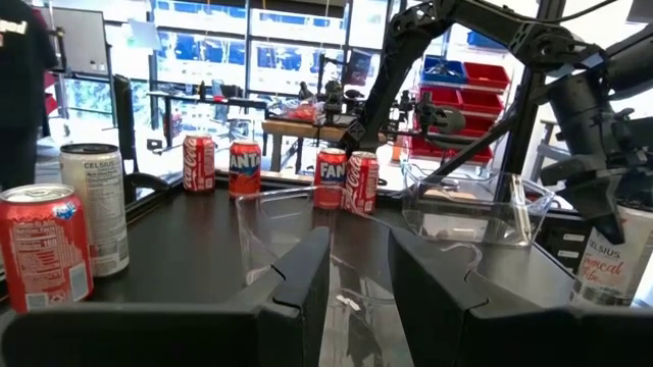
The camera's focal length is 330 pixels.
Q1. If this photo were turned upside down, would the Coke can seen at (x=361, y=182) show up to the left or right of the red can seen at (x=198, y=143)?
(1) left
(2) right
A1. 1

Q2. Suppose the image were accidentally flipped horizontally. Would the Coke can seen at (x=361, y=182) then show up to the right or left of the red can seen at (x=198, y=143)?
(1) left
(2) right
A2. 1

